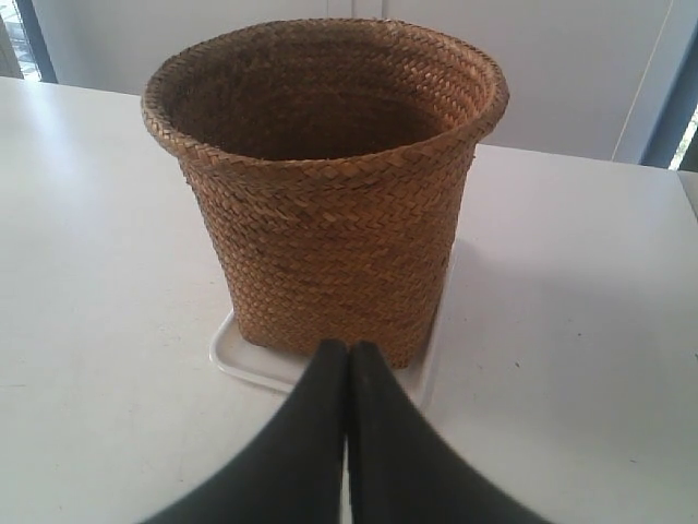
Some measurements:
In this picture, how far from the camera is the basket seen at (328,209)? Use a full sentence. The camera is separated from the basket seen at (328,209) by 33.5 centimetres.
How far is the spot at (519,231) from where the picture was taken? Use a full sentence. From the lens, the spot at (519,231) is about 62.9 centimetres away.
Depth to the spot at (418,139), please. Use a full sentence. The spot at (418,139) lies at roughly 50.4 centimetres from the camera.
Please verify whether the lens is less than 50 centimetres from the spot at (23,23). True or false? false
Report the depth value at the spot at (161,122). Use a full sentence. As far as I can tell, the spot at (161,122) is 34.0 centimetres from the camera.
